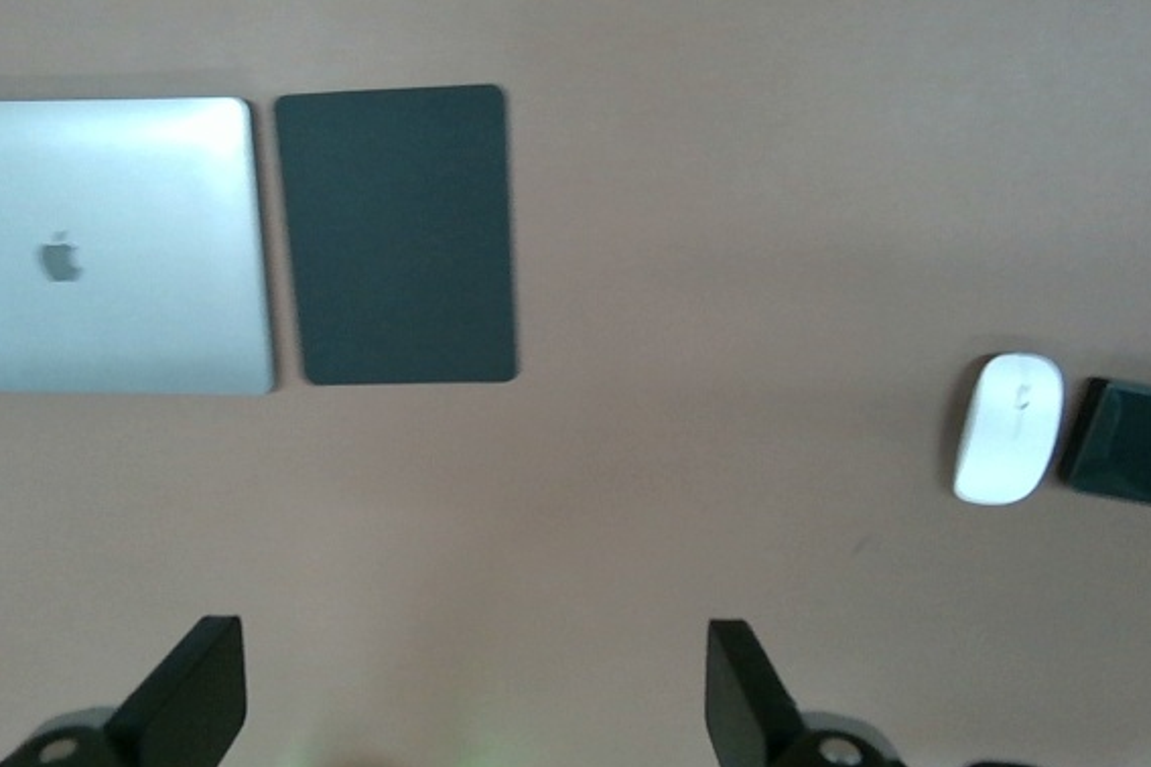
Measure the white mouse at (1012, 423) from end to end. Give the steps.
True size ≈ 11.2 cm
Endpoints: (994, 503), (1028, 353)
Size in the image = √((1028 − 994)² + (503 − 353)²) = 154 px
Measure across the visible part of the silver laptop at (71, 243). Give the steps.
True size ≈ 21.1 cm
Endpoints: (71, 102), (71, 390)
Size in the image = 390 − 102 = 288 px
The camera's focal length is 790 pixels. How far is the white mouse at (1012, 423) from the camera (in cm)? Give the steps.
Distance from the camera = focal length × true size / size in the image = 790 × 11.2 / 154 = 57.5 cm
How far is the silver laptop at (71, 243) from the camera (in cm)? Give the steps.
Distance from the camera = focal length × true size / size in the image = 790 × 21.1 / 288 = 57.9 cm
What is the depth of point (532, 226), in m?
0.553
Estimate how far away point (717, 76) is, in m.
0.520
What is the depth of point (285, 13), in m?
0.525
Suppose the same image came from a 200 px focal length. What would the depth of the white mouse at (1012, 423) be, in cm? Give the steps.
Distance from the camera = focal length × true size / size in the image = 200 × 11.2 / 154 = 14.5 cm
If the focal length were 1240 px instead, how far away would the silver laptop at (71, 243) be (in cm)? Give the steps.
Distance from the camera = focal length × true size / size in the image = 1240 × 21.1 / 288 = 90.8 cm
